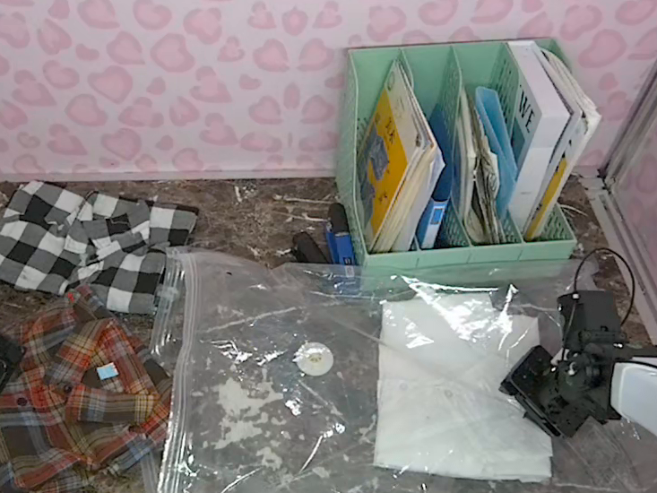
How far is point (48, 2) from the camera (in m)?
1.011
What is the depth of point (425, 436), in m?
0.895
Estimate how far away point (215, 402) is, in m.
0.955
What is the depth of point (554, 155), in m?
0.998
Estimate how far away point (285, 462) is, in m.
0.903
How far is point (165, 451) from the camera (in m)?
0.790
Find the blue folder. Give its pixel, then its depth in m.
(495, 132), 0.946 m
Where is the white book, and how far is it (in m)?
(540, 168), 1.011 m
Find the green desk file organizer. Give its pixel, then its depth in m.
(445, 154), 0.903 m
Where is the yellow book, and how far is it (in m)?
(401, 161), 0.956 m
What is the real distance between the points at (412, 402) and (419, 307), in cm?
13.9
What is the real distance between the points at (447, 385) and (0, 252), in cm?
72.3
